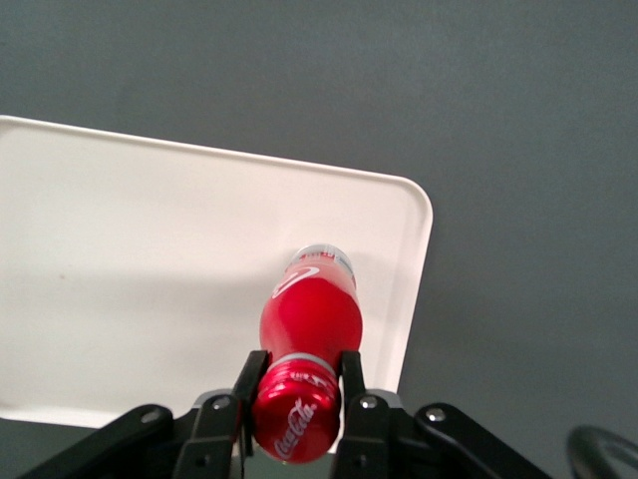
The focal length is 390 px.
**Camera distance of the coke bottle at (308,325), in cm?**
15.2 cm

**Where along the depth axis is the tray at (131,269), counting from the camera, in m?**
0.328 m

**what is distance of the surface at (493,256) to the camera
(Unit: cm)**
35.0 cm

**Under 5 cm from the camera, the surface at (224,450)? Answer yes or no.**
no

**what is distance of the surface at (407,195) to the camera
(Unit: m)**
0.332 m

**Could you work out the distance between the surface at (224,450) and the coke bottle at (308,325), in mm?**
68 mm

